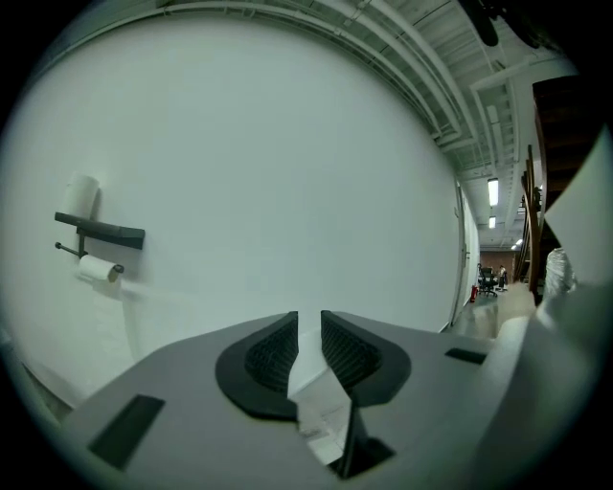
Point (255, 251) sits 35.5 cm from the camera.
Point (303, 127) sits 41.2 cm from the camera.
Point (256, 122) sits 34.6 cm from the camera.
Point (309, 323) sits 41.8 cm from the camera.
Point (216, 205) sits 31.4 cm from the camera.
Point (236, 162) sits 32.9 cm from the camera.
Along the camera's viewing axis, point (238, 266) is 33.7 cm out.
